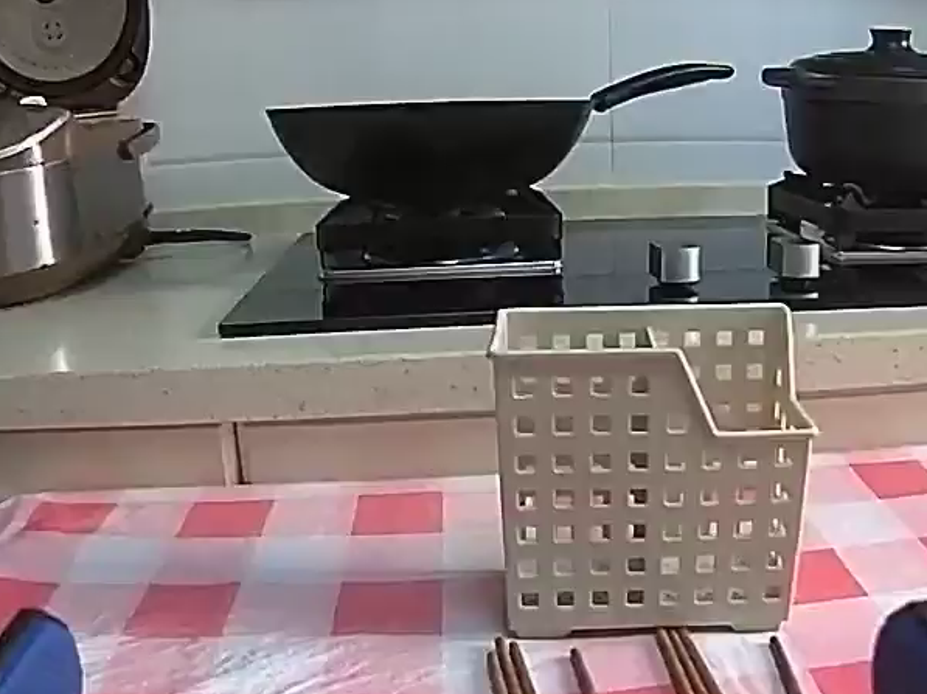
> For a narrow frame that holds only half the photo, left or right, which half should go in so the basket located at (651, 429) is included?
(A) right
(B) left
(A)
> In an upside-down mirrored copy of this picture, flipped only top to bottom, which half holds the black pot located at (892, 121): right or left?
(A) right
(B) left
(A)
